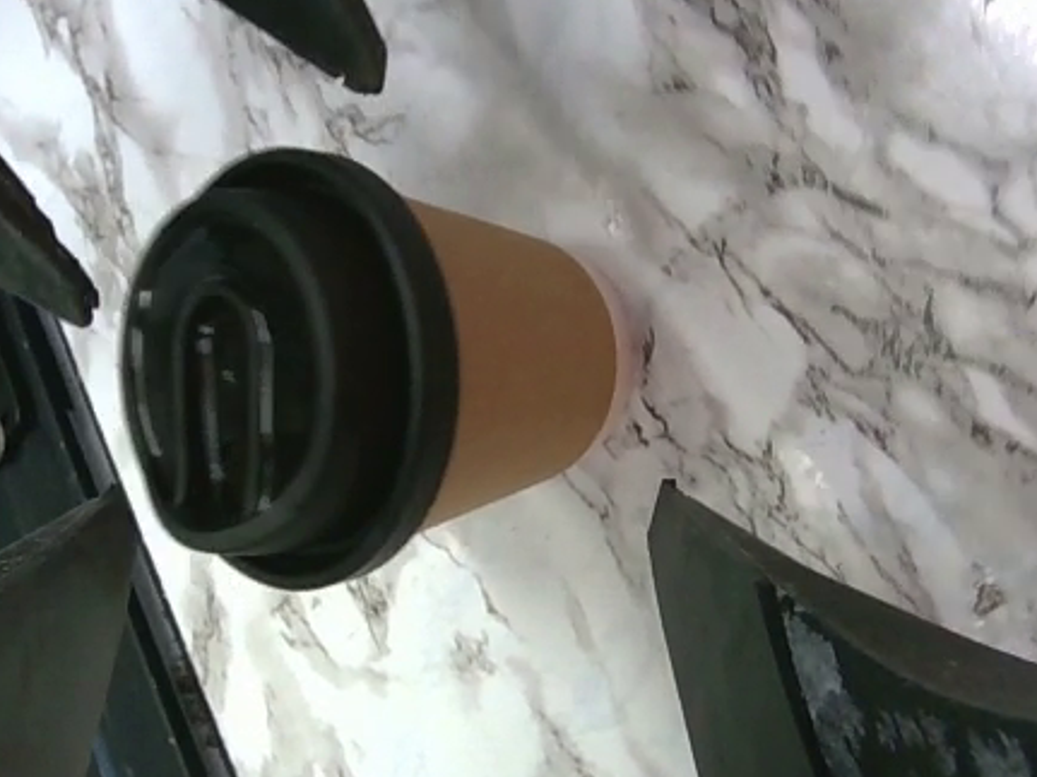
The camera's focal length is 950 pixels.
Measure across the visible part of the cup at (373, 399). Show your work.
Actual size ≈ 10.3 cm
Edge pixels: (127, 297), (554, 474)
Size in the image = sqrt((554 - 127)^2 + (474 - 297)^2) = 462 px
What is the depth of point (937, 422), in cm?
19.3
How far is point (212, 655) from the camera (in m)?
0.38
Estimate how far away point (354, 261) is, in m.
0.16
